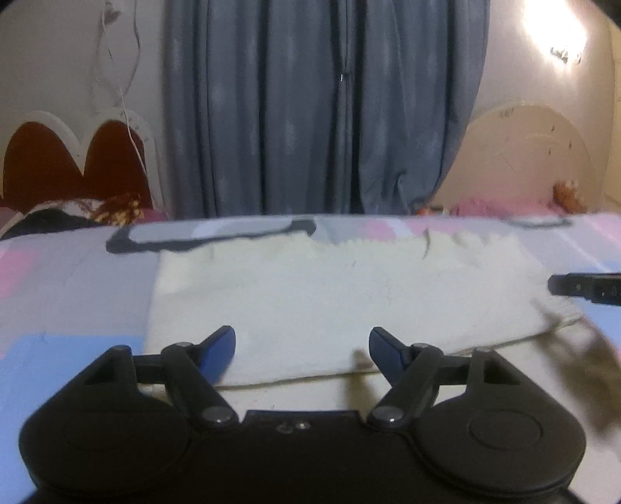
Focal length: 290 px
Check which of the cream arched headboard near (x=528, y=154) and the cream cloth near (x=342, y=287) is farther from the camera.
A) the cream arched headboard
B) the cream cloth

A)

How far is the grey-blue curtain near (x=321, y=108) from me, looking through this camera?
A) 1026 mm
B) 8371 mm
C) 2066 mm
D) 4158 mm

A)

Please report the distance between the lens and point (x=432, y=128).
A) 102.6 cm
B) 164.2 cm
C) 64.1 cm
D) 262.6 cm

A)

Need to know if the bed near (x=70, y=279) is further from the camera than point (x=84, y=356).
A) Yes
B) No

A)

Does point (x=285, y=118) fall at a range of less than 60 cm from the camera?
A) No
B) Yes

A)

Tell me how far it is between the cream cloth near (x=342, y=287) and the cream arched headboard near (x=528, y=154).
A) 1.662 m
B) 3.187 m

A)

